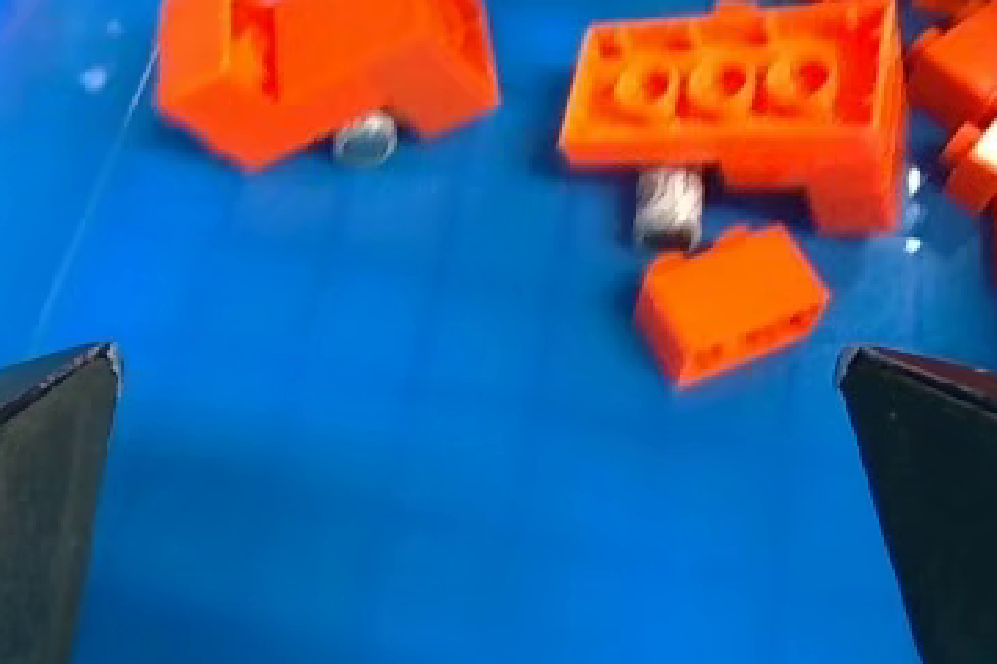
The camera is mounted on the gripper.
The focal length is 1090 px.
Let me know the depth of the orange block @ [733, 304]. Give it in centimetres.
Roughly 19.8 cm.
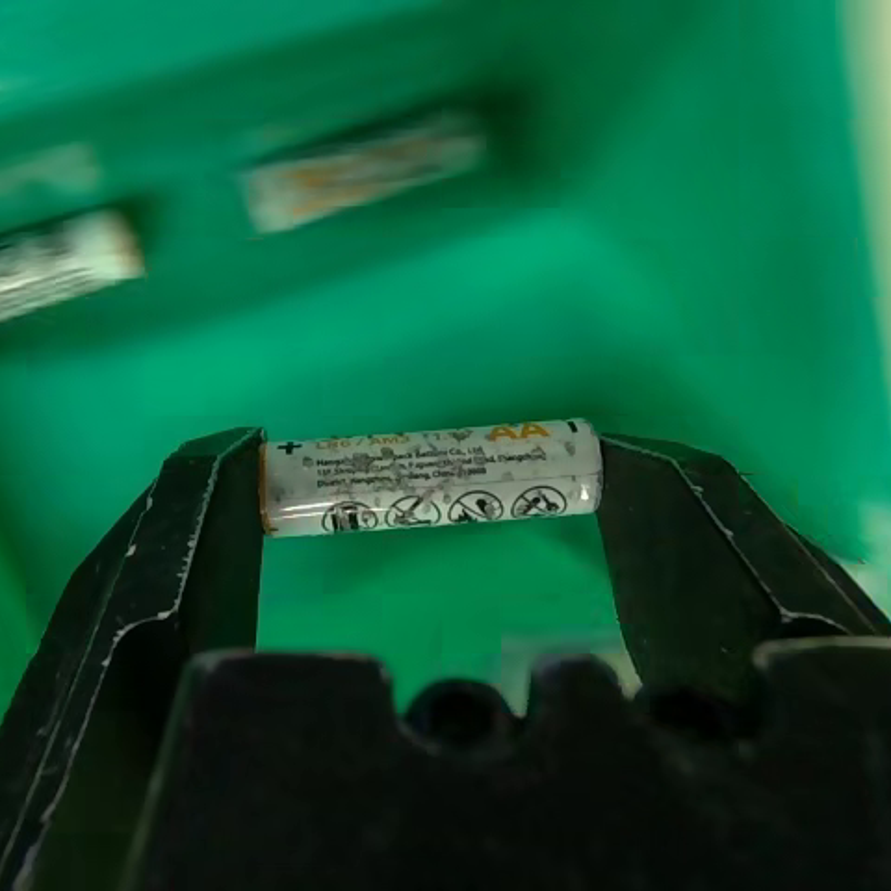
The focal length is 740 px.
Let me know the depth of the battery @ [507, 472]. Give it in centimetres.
Roughly 10.4 cm.
